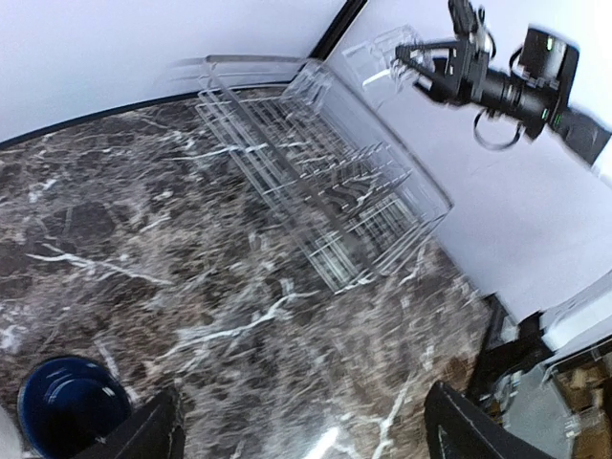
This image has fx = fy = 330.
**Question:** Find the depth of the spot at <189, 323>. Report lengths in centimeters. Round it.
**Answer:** 33 centimeters.

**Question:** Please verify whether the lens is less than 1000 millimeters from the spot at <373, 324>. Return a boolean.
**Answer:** True

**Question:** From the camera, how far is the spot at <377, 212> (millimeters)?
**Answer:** 607 millimeters.

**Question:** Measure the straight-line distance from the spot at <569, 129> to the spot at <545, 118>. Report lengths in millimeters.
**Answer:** 33 millimeters.

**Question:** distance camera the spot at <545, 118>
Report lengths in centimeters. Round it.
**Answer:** 30 centimeters.

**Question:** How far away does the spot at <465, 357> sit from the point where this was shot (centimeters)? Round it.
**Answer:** 52 centimeters.

